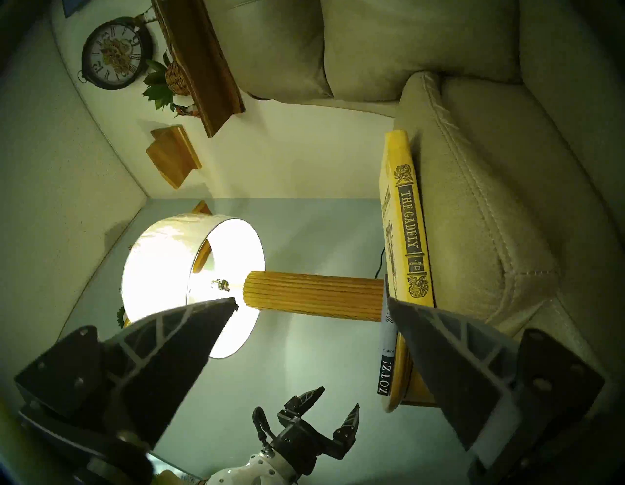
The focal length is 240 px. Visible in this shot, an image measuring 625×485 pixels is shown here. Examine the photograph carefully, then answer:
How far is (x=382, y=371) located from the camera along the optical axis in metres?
0.43

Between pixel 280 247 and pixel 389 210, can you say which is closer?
pixel 389 210

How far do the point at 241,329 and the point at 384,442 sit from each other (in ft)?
2.12

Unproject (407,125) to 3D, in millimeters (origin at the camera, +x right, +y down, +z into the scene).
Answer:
(136, -154, 312)

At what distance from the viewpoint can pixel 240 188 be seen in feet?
5.26

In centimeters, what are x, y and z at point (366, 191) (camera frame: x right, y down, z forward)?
(34.5, -27.8, 141.6)

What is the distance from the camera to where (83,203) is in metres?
1.36

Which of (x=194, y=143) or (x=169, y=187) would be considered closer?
(x=194, y=143)

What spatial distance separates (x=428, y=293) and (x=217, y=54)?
47.87 inches

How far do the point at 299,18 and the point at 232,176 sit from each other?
1.22 meters

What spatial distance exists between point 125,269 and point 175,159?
3.073 feet

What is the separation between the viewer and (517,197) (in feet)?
0.47

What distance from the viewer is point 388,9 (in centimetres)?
31.0

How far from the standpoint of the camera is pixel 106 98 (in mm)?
1185

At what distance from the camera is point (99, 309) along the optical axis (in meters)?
1.27

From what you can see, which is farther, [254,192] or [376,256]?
[254,192]

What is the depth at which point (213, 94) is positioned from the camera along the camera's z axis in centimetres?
98.5

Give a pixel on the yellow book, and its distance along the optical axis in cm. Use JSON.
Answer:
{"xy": [406, 219], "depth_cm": 22.1}
